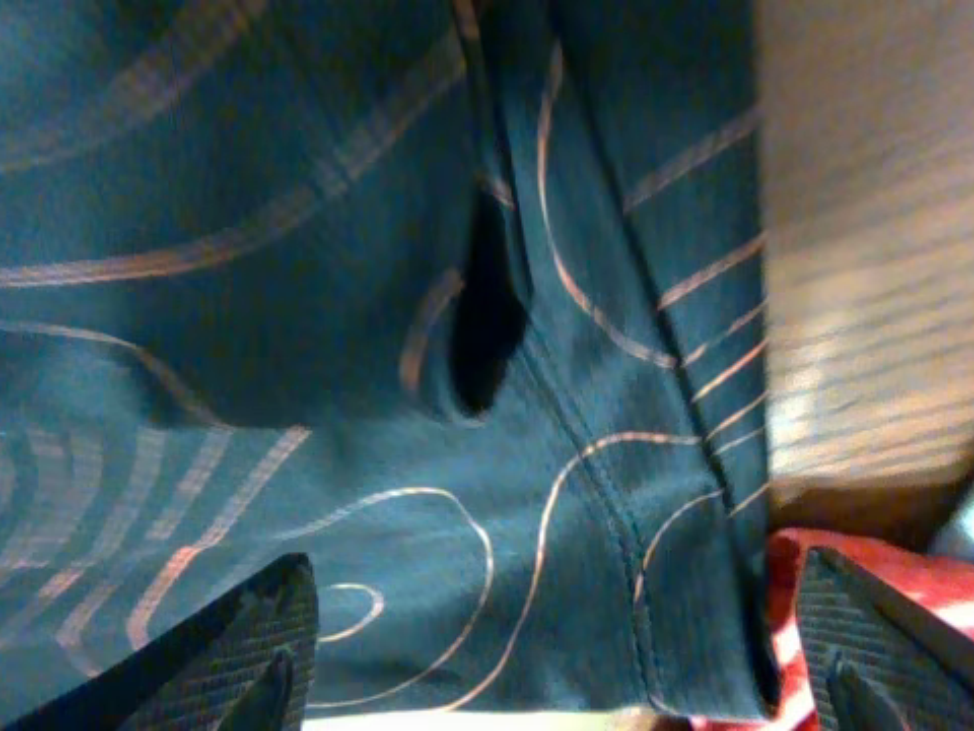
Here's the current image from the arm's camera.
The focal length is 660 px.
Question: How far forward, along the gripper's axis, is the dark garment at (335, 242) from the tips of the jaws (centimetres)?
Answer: Still 1.2 centimetres.

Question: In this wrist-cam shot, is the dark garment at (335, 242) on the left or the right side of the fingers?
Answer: Confirmed: left.

